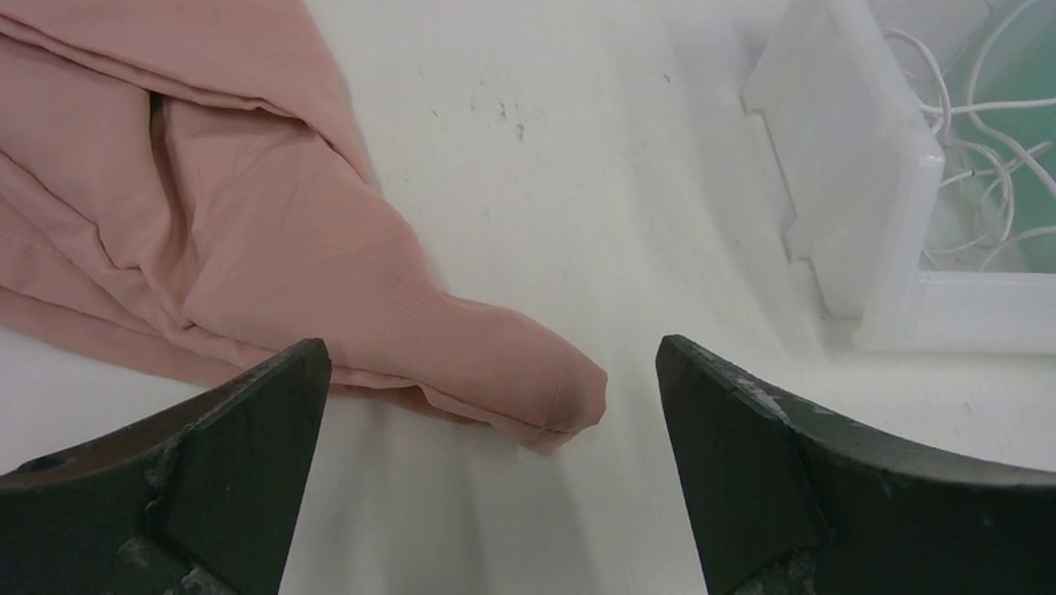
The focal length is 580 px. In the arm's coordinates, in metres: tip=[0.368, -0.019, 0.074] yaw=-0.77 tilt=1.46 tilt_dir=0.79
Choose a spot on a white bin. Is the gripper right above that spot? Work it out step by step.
White bin: at (858, 149)
Where the gripper would land: (493, 373)
Error right in the picture ≈ 0.130 m
Error up in the picture ≈ 0.081 m
Picture right, in the arm's axes = (cos(yaw), sin(yaw)) = (cos(-0.77), sin(-0.77)) = (0.718, -0.696)
Picture up, in the arm's axes = (-sin(yaw), cos(yaw)) = (0.696, 0.718)
Move = error right × picture right + error up × picture up = 0.130 × (0.718, -0.696) + 0.081 × (0.696, 0.718) = (0.150, -0.032) m
New position = tip + move = (0.368, -0.019) + (0.150, -0.032) = (0.518, -0.051) m
Distance to move = √(0.150² + (-0.032)²) = 0.153 m
Lined up (within 0.02 m)? 0.153 ≥ 0.02, so no
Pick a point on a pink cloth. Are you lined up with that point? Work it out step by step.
Pink cloth: at (165, 228)
Where the gripper would land: (493, 373)
Error right in the picture ≈ -0.119 m
Error up in the picture ≈ 0.064 m
Picture right, in the arm's axes = (cos(yaw), sin(yaw)) = (cos(-0.77), sin(-0.77)) = (0.718, -0.696)
Picture up, in the arm's axes = (-sin(yaw), cos(yaw)) = (0.696, 0.718)
Move = error right × picture right + error up × picture up = -0.119 × (0.718, -0.696) + 0.064 × (0.696, 0.718) = (-0.041, 0.129) m
New position = tip + move = (0.368, -0.019) + (-0.041, 0.129) = (0.327, 0.110) m
Distance to move = √((-0.041)² + 0.129²) = 0.135 m
Lined up (within 0.02 m)? 0.135 ≥ 0.02, so no
